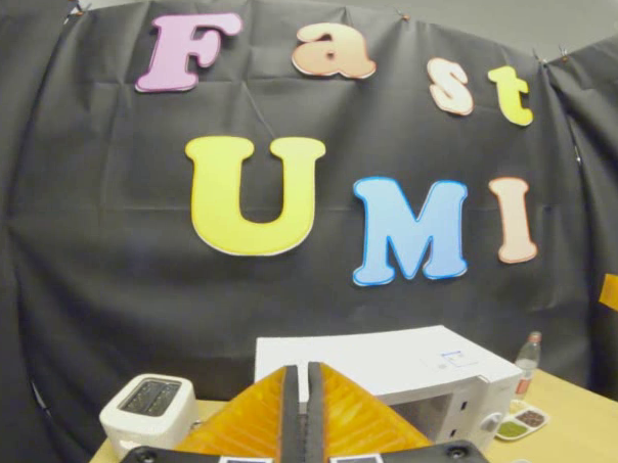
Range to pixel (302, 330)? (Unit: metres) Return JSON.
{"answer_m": 0.789}
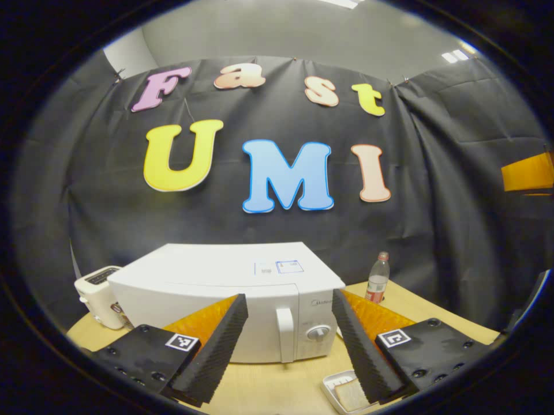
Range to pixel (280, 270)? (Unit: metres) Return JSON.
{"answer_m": 0.314}
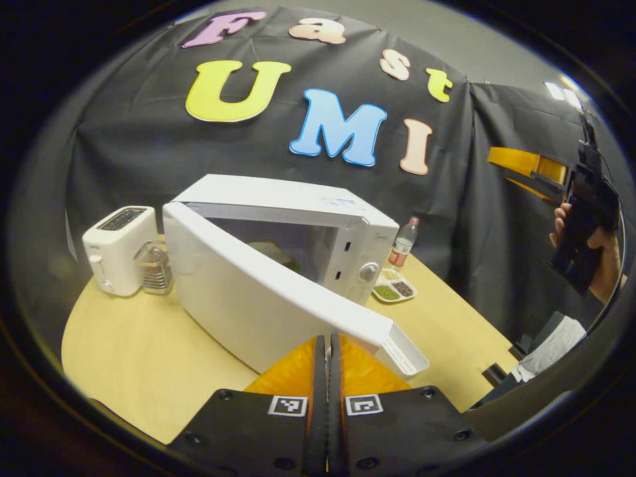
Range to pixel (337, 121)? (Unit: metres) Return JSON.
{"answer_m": 0.681}
